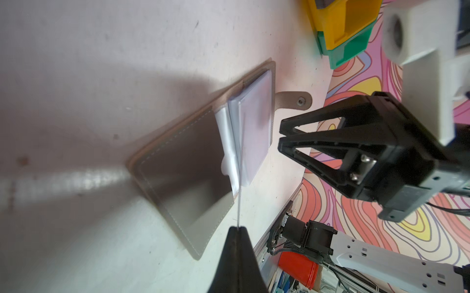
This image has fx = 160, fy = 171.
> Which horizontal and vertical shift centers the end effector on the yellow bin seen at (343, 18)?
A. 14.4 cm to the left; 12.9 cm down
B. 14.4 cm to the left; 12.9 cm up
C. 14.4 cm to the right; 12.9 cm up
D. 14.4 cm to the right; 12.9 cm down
C
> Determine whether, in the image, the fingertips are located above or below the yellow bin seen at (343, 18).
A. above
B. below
B
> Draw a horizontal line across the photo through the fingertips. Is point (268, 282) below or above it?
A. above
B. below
B
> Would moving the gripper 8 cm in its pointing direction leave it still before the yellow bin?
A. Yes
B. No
A
